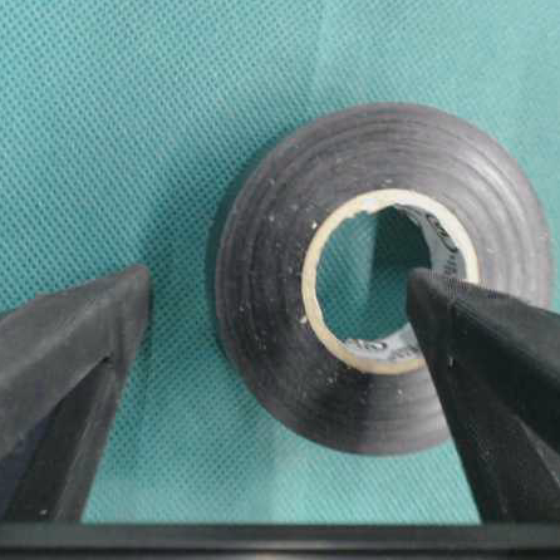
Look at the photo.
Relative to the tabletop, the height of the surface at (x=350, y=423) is 1.8 cm.
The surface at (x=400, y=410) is 1.8 cm above the tabletop.
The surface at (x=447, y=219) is 1.9 cm above the tabletop.
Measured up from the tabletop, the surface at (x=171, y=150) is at 0.0 cm.
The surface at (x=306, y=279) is 1.6 cm above the tabletop.
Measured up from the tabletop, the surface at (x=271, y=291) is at 1.7 cm.
